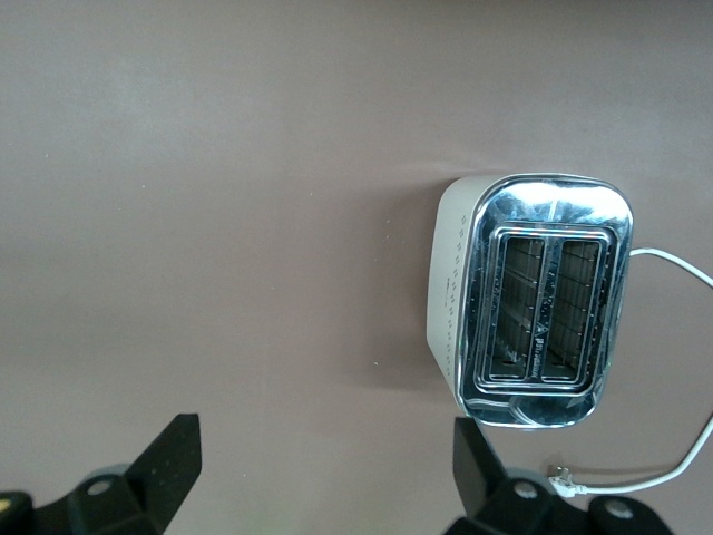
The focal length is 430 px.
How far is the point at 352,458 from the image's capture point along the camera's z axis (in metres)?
0.624

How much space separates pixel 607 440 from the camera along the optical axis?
630 millimetres

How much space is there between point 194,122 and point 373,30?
0.806 feet

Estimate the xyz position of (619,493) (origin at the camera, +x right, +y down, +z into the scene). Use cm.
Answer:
(39.3, 33.8, 64.4)

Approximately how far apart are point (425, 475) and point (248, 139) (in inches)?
20.88

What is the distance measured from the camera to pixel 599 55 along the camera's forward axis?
0.529 metres

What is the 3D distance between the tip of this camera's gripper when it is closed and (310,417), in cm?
47.4

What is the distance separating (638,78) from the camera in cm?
53.6

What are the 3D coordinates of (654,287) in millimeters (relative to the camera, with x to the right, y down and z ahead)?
(406, 24, 588)

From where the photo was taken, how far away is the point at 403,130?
539 mm

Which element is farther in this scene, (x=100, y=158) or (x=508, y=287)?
(x=100, y=158)

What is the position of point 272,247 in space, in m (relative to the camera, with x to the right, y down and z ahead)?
(-0.113, -0.028, 0.562)

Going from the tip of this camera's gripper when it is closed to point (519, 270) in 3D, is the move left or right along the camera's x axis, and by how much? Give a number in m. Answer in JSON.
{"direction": "right", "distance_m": 0.173}

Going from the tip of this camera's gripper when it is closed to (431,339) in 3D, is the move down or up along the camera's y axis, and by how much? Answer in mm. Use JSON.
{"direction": "down", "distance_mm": 30}

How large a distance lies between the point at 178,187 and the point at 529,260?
42.5cm

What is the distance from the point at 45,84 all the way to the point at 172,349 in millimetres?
363

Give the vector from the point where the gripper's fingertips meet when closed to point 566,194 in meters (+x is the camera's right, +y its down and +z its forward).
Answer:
(0.196, -0.127, 0.219)

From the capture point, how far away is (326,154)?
0.542 m

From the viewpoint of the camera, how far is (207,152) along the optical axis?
1.763ft

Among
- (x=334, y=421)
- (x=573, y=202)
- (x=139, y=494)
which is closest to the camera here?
(x=139, y=494)

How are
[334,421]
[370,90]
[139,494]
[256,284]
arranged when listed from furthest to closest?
[334,421]
[256,284]
[370,90]
[139,494]

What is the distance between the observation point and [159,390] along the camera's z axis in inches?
23.44

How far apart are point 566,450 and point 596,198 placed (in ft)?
1.387

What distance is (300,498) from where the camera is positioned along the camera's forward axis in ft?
2.083

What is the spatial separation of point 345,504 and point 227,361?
0.280 metres

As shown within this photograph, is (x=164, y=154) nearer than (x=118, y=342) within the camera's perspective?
Yes

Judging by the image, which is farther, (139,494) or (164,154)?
(164,154)
